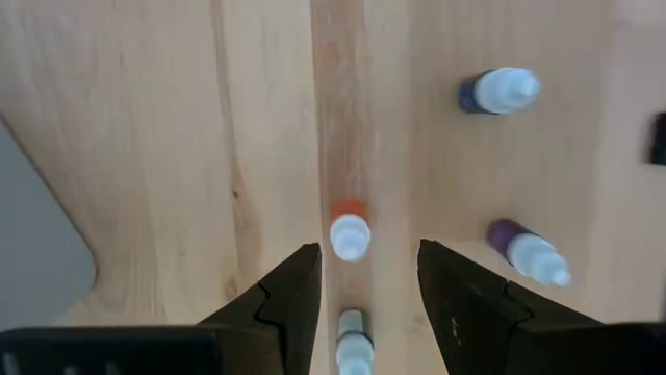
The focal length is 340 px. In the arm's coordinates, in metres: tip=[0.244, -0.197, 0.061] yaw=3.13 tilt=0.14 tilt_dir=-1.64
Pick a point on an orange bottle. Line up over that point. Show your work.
Orange bottle: at (350, 231)
Going straight down, the gripper lands at: (356, 209)
Offset right in the picture ≈ -0.004 m
Offset up in the picture ≈ -0.007 m
Picture right, in the arm's axes = (cos(yaw), sin(yaw)) = (cos(3.13), sin(3.13)) = (-1.000, 0.012)
Picture up, in the arm's axes = (-sin(yaw), cos(yaw)) = (-0.012, -1.000)
Move = offset right × picture right + offset up × picture up = -0.004 × (-1.000, 0.012) + (-0.007) × (-0.012, -1.000) = (0.004, 0.007) m
New position = tip + move = (0.244, -0.197) + (0.004, 0.007) = (0.248, -0.190) m
Length of the move = √(0.004² + 0.007²) = 0.008 m
Lined up to begin with (within 0.02 m)? 0.008 < 0.02, so yes
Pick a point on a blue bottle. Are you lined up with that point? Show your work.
Blue bottle: at (500, 91)
Going straight down, the gripper lands at: (356, 209)
Offset right in the picture ≈ 0.054 m
Offset up in the picture ≈ 0.052 m
Picture right, in the arm's axes = (cos(yaw), sin(yaw)) = (cos(3.13), sin(3.13)) = (-1.000, 0.012)
Picture up, in the arm's axes = (-sin(yaw), cos(yaw)) = (-0.012, -1.000)
Move = offset right × picture right + offset up × picture up = 0.054 × (-1.000, 0.012) + 0.052 × (-0.012, -1.000) = (-0.055, -0.051) m
New position = tip + move = (0.244, -0.197) + (-0.055, -0.051) = (0.189, -0.248) m
Length of the move = √((-0.055)² + (-0.051)²) = 0.075 m
Lined up (within 0.02 m)? 0.075 ≥ 0.02, so no
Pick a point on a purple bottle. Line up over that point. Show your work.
Purple bottle: at (526, 250)
Going straight down, the gripper lands at: (356, 209)
Offset right in the picture ≈ 0.073 m
Offset up in the picture ≈ -0.015 m
Picture right, in the arm's axes = (cos(yaw), sin(yaw)) = (cos(3.13), sin(3.13)) = (-1.000, 0.012)
Picture up, in the arm's axes = (-sin(yaw), cos(yaw)) = (-0.012, -1.000)
Move = offset right × picture right + offset up × picture up = 0.073 × (-1.000, 0.012) + (-0.015) × (-0.012, -1.000) = (-0.073, 0.016) m
New position = tip + move = (0.244, -0.197) + (-0.073, 0.016) = (0.171, -0.181) m
Length of the move = √((-0.073)² + 0.016²) = 0.075 m
Lined up to begin with (within 0.02 m)? 0.075 ≥ 0.02, so no
